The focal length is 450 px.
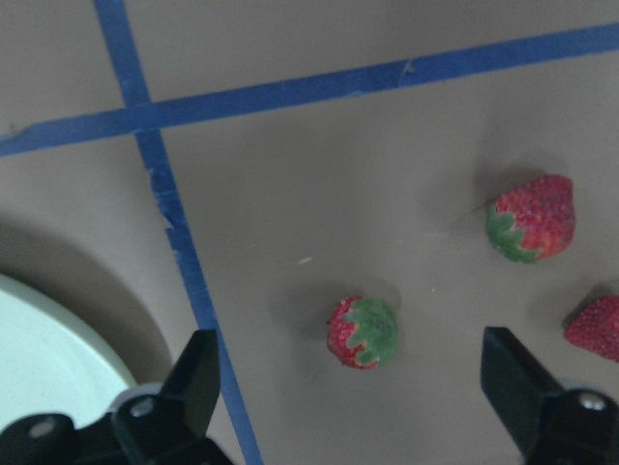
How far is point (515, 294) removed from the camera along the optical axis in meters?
0.216

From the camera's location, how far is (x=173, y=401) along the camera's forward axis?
0.107 metres

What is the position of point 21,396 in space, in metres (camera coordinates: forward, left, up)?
(0.216, 0.142, -0.079)

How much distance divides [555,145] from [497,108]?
31mm

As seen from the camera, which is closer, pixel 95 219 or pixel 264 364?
pixel 95 219

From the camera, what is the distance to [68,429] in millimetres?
93

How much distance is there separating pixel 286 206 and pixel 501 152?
8.9 centimetres

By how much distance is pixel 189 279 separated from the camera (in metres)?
0.199

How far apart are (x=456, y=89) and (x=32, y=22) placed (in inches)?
5.86

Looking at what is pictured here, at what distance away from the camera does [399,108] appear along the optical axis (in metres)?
0.171

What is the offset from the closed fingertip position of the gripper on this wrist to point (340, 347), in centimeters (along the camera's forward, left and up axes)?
(3.2, 0.1, -1.0)

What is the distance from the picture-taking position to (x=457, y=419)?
254 mm

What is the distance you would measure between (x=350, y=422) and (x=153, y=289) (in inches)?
5.16

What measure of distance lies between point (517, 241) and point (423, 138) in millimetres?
54

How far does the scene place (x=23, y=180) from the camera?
17.3cm

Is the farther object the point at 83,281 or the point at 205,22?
the point at 83,281

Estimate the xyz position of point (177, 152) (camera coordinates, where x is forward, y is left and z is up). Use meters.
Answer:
(0.172, 0.053, 0.030)

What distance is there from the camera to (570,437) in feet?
0.283

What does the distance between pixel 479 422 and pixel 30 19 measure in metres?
0.281

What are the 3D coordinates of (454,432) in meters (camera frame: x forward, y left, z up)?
(0.259, -0.079, -0.115)

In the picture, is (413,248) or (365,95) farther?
(413,248)

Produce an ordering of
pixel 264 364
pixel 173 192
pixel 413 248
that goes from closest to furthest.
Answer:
pixel 173 192 < pixel 413 248 < pixel 264 364

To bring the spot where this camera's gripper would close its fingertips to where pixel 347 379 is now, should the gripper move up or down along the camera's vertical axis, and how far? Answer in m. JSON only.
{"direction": "down", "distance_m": 0.038}

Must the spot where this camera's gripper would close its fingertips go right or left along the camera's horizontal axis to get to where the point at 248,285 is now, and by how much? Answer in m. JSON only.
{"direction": "left", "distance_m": 0.042}

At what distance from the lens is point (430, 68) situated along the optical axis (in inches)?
6.48

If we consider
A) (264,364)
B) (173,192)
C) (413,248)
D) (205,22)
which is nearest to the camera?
(205,22)

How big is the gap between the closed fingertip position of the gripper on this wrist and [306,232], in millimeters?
53
